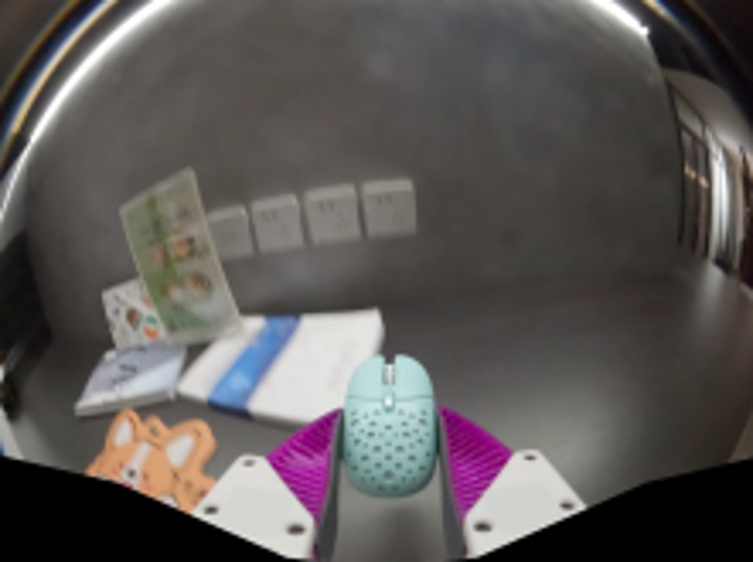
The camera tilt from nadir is 66°.
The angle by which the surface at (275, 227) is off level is 89°.
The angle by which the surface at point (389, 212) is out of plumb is 1°.
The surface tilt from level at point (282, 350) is 2°.
